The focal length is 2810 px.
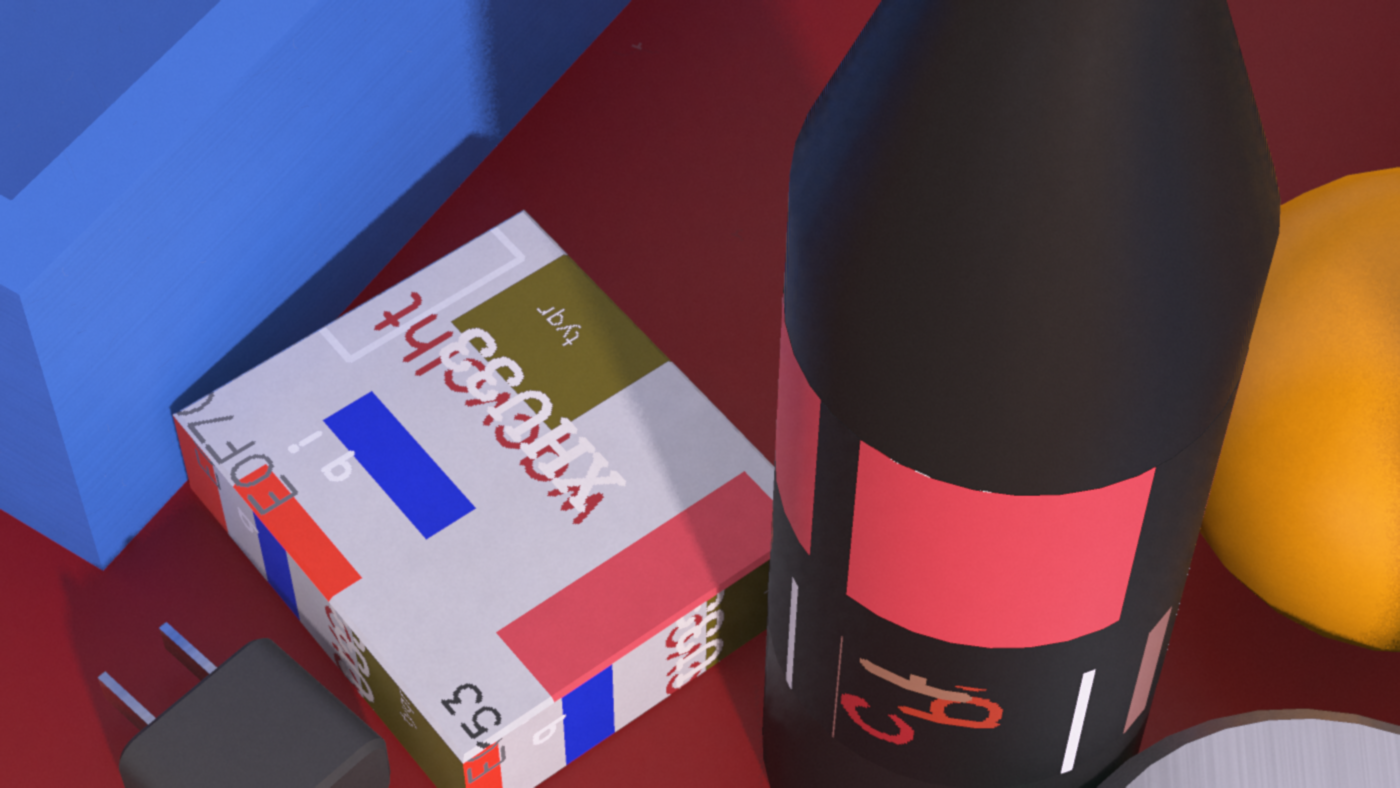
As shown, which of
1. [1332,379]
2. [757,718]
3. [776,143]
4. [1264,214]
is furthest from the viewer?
[776,143]

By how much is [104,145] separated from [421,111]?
0.080 metres

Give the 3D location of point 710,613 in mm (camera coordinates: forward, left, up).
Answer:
(449, -2, -35)

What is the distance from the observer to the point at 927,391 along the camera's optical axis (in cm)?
33.3

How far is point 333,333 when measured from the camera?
475 millimetres

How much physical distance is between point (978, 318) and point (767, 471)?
0.139 meters

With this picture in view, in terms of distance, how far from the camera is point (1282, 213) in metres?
0.445

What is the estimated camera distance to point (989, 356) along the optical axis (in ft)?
1.067

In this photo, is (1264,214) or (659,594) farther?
(659,594)

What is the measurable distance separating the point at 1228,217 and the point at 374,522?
0.576 ft

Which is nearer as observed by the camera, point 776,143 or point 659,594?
point 659,594

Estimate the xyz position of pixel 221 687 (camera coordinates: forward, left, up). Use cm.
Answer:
(43.9, 7.5, -4.6)

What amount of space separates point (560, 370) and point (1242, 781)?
0.436 feet

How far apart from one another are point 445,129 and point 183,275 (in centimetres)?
7.4

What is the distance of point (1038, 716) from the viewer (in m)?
0.390

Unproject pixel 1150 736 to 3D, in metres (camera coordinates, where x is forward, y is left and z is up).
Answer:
(0.456, -0.073, -0.056)

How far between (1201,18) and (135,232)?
19.0cm

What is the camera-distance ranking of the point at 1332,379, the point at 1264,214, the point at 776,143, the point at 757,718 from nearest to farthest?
the point at 1264,214
the point at 1332,379
the point at 757,718
the point at 776,143

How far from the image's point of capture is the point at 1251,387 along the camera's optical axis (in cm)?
42.7

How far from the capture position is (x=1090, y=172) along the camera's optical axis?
31.1 centimetres

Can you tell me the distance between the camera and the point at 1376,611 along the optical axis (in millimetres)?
430

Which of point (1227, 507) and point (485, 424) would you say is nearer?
point (1227, 507)

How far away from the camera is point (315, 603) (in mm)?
452
